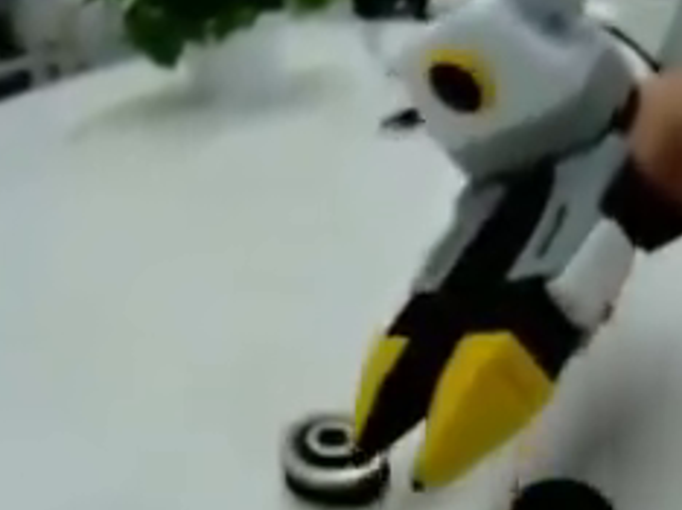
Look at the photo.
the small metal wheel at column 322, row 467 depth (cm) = 23
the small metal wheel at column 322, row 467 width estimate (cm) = 4
